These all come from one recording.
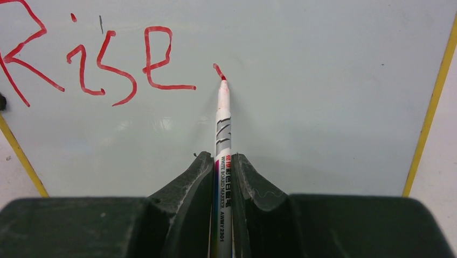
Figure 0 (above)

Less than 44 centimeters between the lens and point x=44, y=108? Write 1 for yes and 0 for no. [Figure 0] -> 1
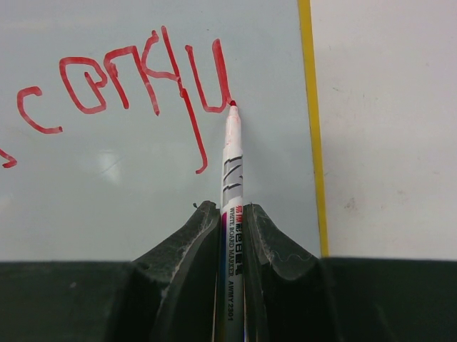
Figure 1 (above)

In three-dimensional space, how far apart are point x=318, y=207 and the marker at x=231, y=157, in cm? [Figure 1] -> 10.1 centimeters.
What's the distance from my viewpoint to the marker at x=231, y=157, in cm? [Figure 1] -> 14.2 centimeters.
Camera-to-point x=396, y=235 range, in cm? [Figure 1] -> 29.0 centimeters.
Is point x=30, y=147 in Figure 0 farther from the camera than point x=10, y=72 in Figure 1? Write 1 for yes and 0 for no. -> 1
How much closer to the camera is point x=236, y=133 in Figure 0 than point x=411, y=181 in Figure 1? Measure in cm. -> 11.6 centimeters.
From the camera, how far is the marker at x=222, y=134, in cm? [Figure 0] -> 14.0 centimeters.
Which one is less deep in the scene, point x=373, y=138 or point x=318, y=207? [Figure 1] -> Point x=318, y=207.
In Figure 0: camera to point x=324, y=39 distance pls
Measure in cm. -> 16.3 centimeters.
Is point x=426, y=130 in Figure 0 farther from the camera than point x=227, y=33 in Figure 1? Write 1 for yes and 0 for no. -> 1
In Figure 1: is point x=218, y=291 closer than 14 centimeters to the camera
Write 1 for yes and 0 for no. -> 1
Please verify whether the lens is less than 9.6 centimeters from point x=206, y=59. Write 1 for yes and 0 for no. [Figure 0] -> 0
